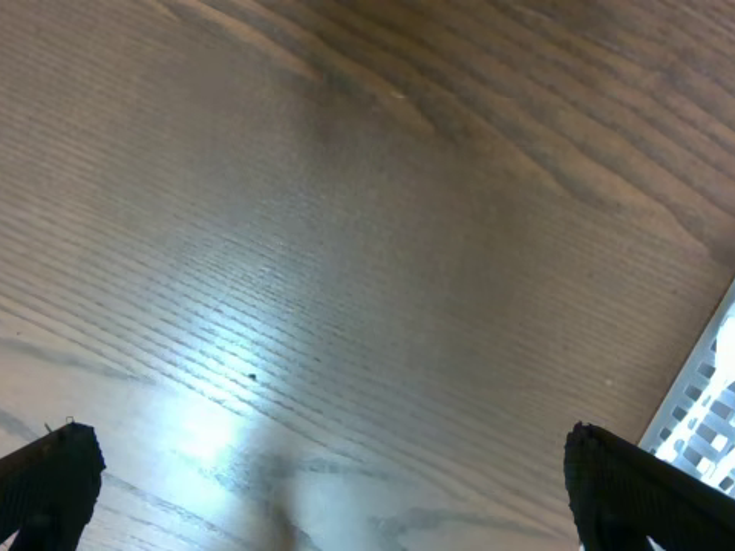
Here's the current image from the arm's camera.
Measure the surface at column 463, row 276 to the surface at column 613, row 404, straight line. Answer in mm. 117
Measure the surface at column 368, row 83 to the surface at column 389, row 328, straight line. Answer in mm. 126
Measure the surface at column 602, row 527 to the surface at column 504, row 495, straight line. Answer in mm. 234
